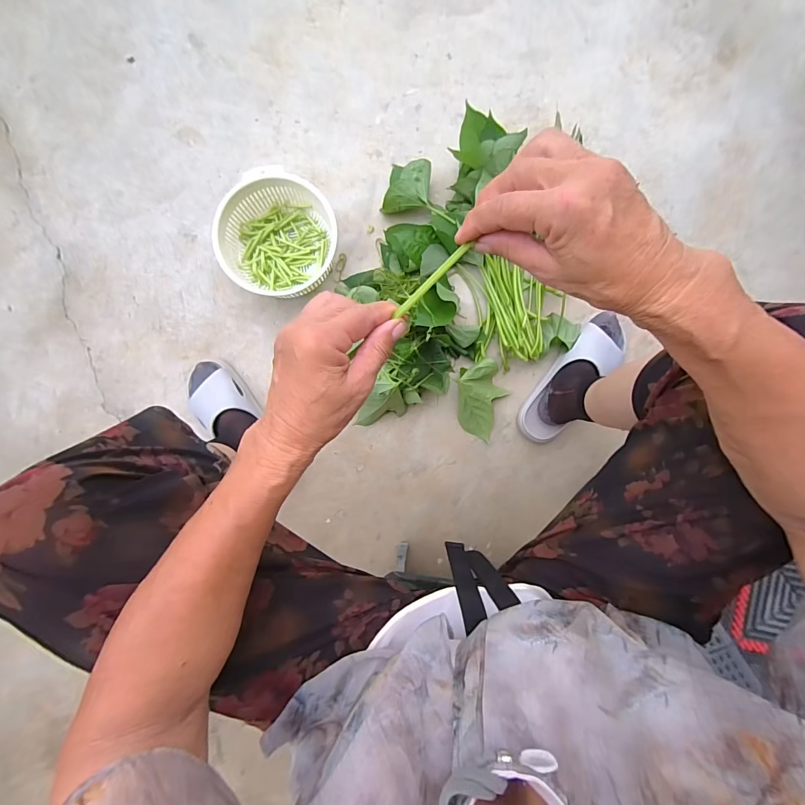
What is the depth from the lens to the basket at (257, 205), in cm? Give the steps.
Edge pixels: (274, 165), (275, 298)
Actual size parallel to the image plane ≈ 24.5 cm
Apparent size = sqrt((275 - 274)^2 + (298 - 165)^2) = 133 px
Focal length ≈ 380 px
Depth = focal length * actual size / apparent size = 380 * 24.5 / 133 = 70.0 cm
